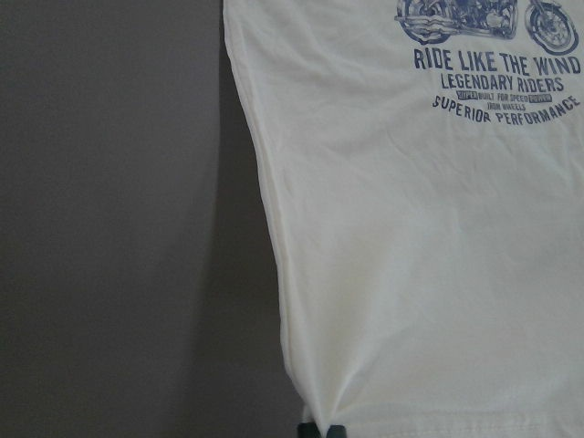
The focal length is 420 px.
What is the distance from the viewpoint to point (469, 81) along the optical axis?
0.33m

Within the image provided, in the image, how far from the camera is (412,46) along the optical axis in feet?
1.08

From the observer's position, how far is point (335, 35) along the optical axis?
0.31 metres

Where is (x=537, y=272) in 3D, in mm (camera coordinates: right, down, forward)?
(178, 37, 309)

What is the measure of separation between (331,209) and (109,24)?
0.18 meters

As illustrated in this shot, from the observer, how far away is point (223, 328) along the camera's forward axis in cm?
25.3

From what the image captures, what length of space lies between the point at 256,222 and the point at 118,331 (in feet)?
0.33

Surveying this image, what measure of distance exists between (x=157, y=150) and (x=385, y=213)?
0.499 ft

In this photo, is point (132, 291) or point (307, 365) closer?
point (307, 365)

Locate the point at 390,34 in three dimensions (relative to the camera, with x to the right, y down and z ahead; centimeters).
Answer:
(7.6, -14.6, 33.0)

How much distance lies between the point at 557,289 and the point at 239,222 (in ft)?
0.78

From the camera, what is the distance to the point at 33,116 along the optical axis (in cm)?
24.4

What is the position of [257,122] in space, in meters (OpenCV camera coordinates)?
(-0.022, -0.064, 0.275)

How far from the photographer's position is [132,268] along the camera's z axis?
9.67 inches

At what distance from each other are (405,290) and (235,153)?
0.453 feet

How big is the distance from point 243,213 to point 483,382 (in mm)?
187

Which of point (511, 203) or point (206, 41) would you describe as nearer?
point (206, 41)

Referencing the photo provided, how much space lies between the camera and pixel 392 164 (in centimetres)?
30.1

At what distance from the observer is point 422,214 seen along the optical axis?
29.8 centimetres

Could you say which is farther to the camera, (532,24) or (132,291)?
(532,24)

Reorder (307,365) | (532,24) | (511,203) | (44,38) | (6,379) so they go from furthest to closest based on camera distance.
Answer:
(532,24) → (511,203) → (44,38) → (6,379) → (307,365)

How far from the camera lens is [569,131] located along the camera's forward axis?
34.4cm

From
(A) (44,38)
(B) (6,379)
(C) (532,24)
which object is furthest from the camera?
(C) (532,24)
